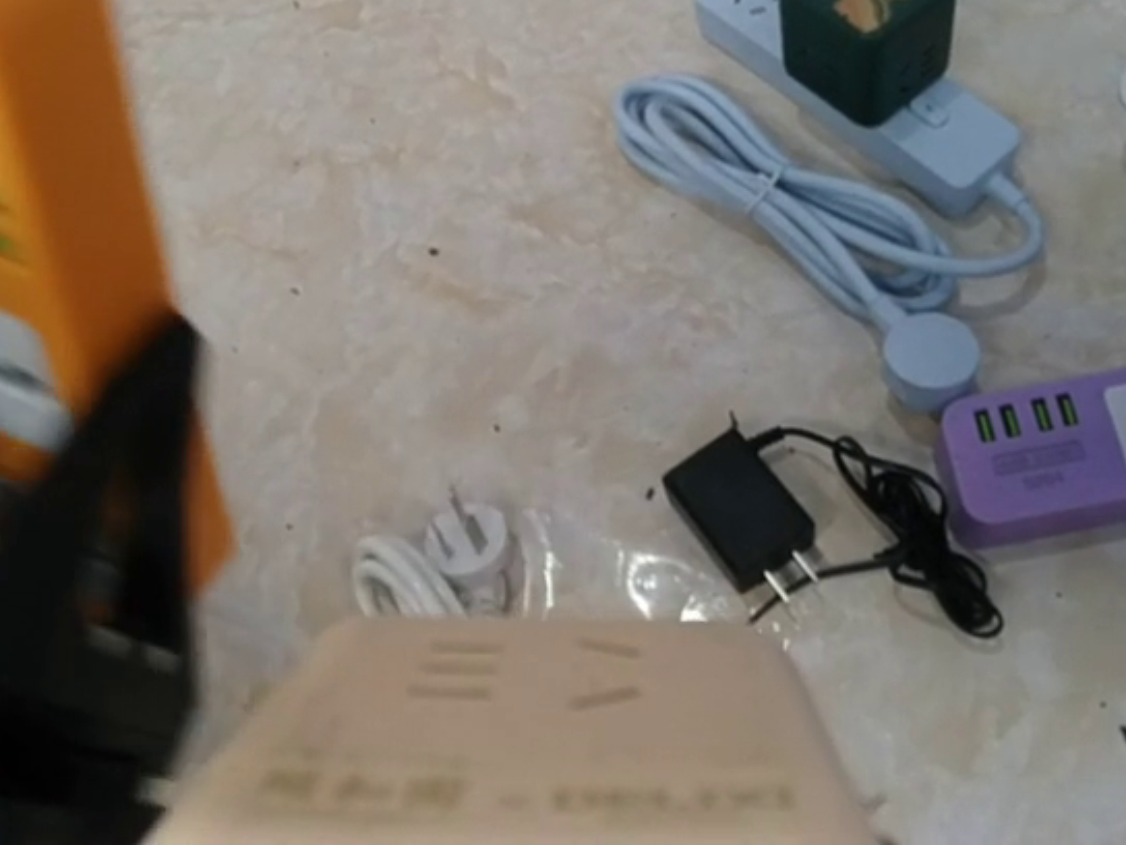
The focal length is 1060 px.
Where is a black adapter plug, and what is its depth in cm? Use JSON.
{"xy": [746, 518], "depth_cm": 37.1}
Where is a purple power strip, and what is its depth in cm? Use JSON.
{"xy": [1064, 456], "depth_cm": 34.4}
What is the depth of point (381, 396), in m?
0.47
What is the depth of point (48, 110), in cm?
15.2
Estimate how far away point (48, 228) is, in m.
0.16
